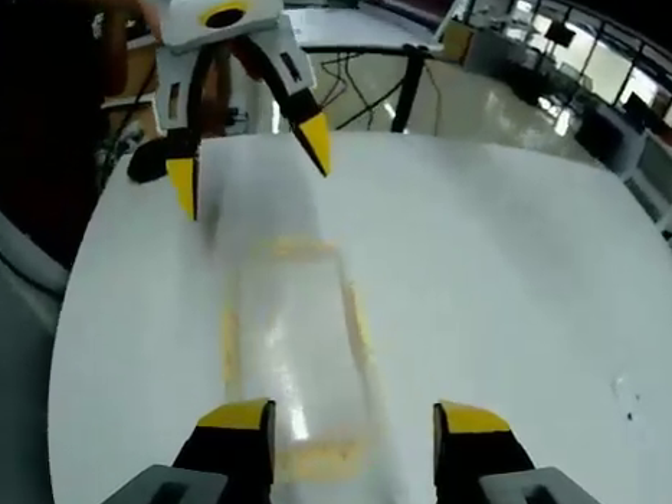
How far off is the container @ [292, 353] from whoever took this picture? Measure in cm. approximately 22.0 cm
How far off is the spot at pixel [310, 294] from whoever took this picture? Measure in cm. approximately 25.5 cm
How far off is the spot at pixel [477, 235] from whoever took this picture? Measure in cm. approximately 32.7 cm
How far off is the spot at pixel [359, 162] from whoever took this picture? Measure in cm. approximately 38.9 cm
How far off is the spot at pixel [517, 290] from whoever took this picture? Measure in cm. approximately 28.2 cm
How far off is the spot at pixel [392, 258] from whoever took this picture? Measure in cm. approximately 29.0 cm
Distance of the spot at pixel [253, 346] from the lens? Measure in cm. approximately 22.0 cm
Say how far the container @ [292, 353] is from the spot at pixel [392, 258]. Measure in cm. approximately 13.1 cm
